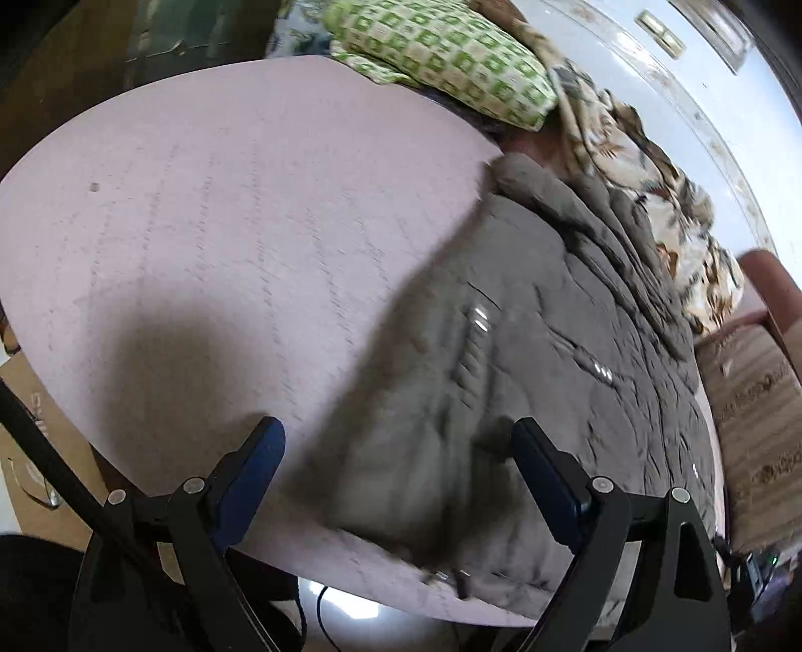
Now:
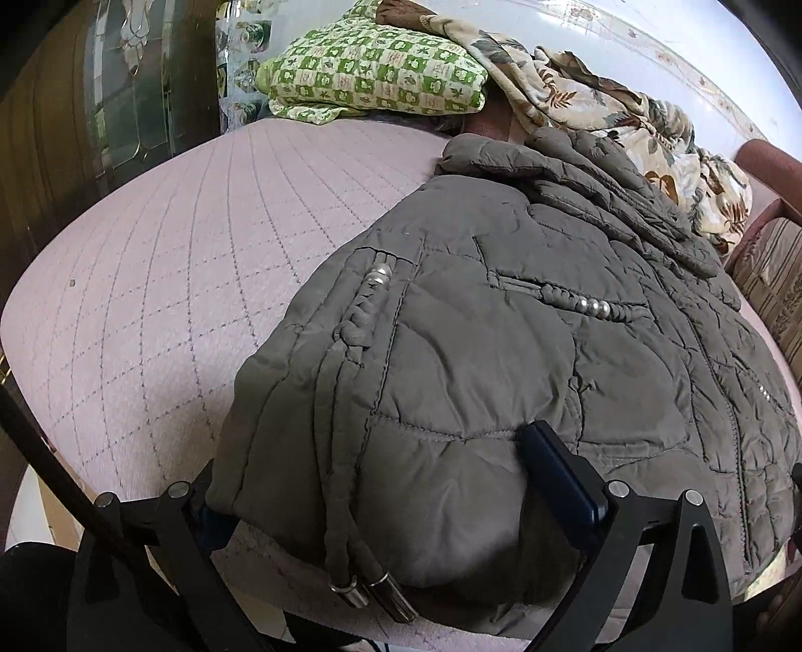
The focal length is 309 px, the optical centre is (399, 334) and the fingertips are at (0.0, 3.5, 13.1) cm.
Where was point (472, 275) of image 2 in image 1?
[539, 331]
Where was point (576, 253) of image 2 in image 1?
[597, 319]
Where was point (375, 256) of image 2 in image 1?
[474, 295]
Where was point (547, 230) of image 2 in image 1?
[580, 290]
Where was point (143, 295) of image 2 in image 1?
[199, 236]
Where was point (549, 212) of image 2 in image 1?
[581, 268]
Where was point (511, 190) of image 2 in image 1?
[554, 234]
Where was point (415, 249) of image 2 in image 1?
[500, 293]
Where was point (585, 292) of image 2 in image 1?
[599, 358]
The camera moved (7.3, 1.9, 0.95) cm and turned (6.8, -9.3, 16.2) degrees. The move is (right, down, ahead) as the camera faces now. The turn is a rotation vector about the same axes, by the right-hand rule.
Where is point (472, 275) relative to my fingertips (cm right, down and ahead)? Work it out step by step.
In image 1: (539, 331)
Lens distortion: too large to triangulate
Depth ≈ 14.9 cm
Right of the camera ≈ 3.7 cm
Down from the camera ≈ -2.9 cm
Offset = (right, down, depth) - fingertips = (3.7, -2.9, 14.9) - (0.0, 3.5, 13.1) = (3.7, -6.4, 1.8) cm
Would closing now pinch that exact spot? no
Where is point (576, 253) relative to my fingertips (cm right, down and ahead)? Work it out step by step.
In image 1: (597, 319)
Lens distortion: too large to triangulate
Depth ≈ 20.1 cm
Right of the camera ≈ 13.5 cm
Down from the camera ≈ -6.2 cm
Offset = (right, down, depth) - fingertips = (13.5, -6.2, 20.1) - (0.0, 3.5, 13.1) = (13.5, -9.7, 7.0) cm
Would closing now pinch that exact spot? no
